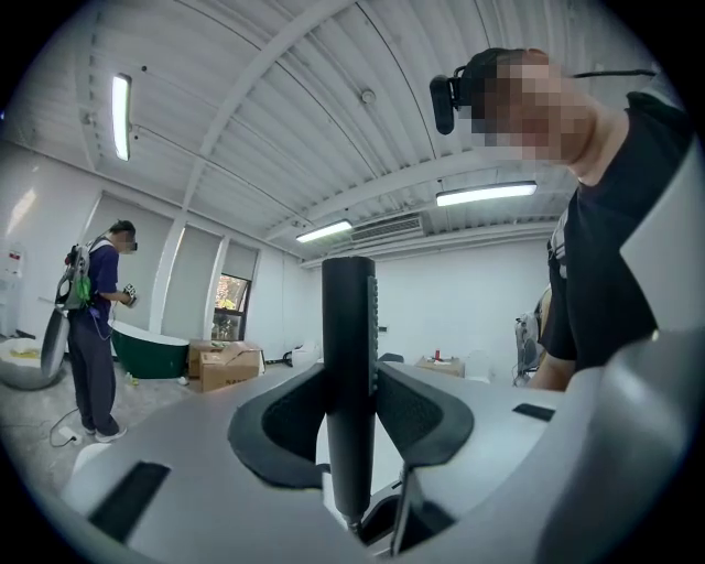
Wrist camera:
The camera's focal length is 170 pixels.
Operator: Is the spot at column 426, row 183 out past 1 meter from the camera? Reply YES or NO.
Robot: YES
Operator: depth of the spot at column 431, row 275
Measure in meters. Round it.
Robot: 2.78 meters from the camera.
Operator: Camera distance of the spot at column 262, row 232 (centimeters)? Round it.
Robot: 309 centimeters from the camera.
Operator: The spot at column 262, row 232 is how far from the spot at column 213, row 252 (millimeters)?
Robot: Looks like 1039 millimeters.
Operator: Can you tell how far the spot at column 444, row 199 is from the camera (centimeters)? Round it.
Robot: Its depth is about 153 centimeters.
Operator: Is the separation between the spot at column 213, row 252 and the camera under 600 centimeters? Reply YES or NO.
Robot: YES
